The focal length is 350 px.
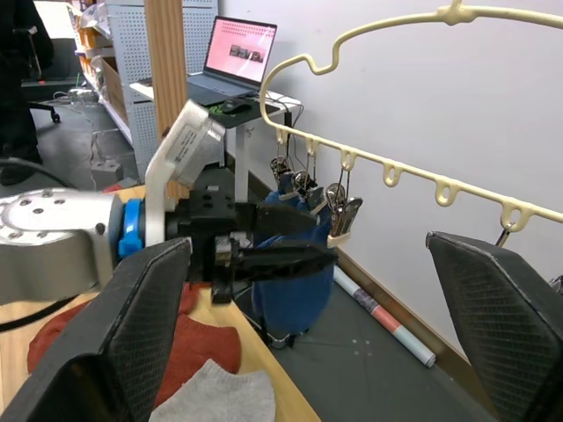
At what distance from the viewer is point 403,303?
1.168 meters

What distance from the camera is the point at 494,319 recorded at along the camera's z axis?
7.6 centimetres

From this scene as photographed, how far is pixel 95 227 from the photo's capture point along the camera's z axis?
0.186m

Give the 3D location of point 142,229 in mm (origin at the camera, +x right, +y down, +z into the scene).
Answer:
(-81, 12, 200)

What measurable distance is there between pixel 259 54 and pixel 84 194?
1264mm

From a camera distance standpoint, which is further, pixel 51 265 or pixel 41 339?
pixel 41 339

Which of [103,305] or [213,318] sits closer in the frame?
[103,305]

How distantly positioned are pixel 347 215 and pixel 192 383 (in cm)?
22.2

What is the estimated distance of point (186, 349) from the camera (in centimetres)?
36.0

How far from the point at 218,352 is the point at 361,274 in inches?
39.50

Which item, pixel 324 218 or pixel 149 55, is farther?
pixel 149 55

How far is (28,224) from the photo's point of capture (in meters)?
0.179

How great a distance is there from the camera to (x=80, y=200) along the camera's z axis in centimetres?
19.8

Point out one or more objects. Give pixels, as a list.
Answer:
- blue socks [292, 303]

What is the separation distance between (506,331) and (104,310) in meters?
0.082

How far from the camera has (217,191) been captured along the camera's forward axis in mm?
234

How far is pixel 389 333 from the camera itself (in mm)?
1172

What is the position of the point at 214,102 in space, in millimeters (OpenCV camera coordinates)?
(-225, -357, 1154)
